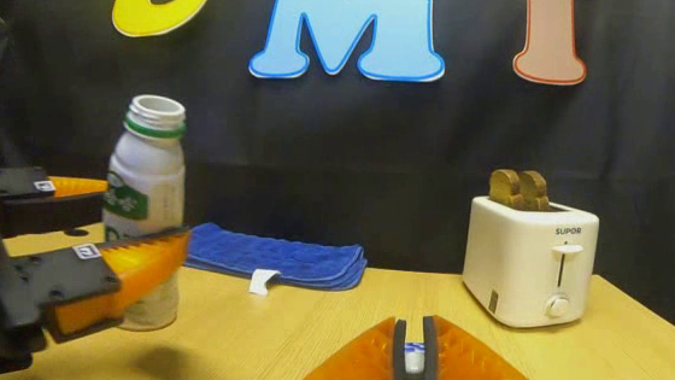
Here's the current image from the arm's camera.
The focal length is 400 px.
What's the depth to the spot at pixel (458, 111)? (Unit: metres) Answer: 0.622 m
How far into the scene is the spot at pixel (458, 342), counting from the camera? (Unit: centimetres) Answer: 11.5 cm
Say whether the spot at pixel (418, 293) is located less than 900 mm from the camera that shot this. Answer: yes
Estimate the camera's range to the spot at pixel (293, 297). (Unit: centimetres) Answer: 53.5 cm
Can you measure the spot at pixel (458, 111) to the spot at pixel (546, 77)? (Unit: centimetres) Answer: 18.7 cm
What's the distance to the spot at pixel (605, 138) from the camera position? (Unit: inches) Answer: 22.8 in
